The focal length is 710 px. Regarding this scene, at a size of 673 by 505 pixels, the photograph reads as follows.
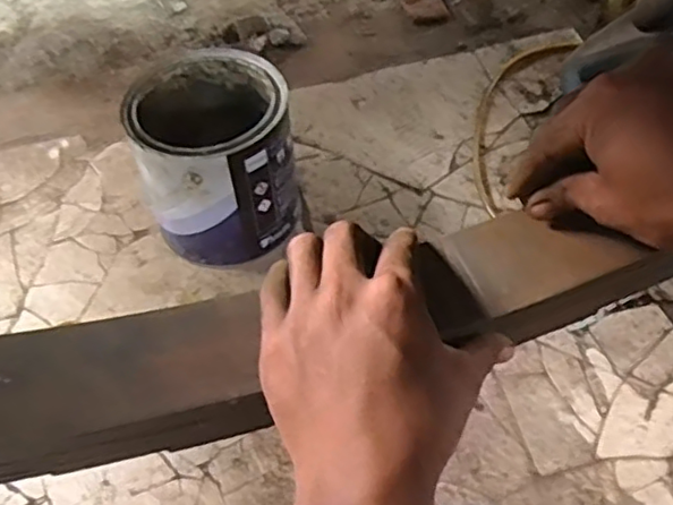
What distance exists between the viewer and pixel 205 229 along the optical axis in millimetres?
661

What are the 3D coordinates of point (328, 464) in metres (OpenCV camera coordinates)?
(-0.004, 0.088, 0.296)

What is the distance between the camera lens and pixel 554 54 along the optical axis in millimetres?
839

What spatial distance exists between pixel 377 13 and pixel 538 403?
0.543 meters

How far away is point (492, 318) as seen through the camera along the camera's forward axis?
0.375 metres

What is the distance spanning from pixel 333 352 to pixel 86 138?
0.594m

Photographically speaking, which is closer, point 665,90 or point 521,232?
point 665,90

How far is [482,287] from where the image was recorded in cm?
38.6

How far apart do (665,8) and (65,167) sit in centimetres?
67.8

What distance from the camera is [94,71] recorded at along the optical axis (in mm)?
865

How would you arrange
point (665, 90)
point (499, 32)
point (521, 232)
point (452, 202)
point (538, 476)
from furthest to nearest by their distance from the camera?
point (499, 32)
point (452, 202)
point (538, 476)
point (521, 232)
point (665, 90)

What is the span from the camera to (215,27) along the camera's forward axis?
90.6 centimetres

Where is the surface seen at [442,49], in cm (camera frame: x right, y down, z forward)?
(13.0, -25.0, 87.5)

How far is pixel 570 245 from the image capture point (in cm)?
39.4

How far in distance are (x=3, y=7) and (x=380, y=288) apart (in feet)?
2.731

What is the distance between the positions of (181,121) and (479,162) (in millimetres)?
314

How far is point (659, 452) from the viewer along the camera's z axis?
573 millimetres

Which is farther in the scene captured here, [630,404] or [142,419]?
[630,404]

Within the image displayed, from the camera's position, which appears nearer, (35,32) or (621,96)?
(621,96)

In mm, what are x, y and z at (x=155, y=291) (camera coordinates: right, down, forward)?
(-171, 37, 674)

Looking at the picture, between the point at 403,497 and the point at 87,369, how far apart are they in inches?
6.05

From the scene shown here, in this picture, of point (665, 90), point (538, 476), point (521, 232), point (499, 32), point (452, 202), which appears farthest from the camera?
point (499, 32)

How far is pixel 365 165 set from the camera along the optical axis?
76.7 centimetres
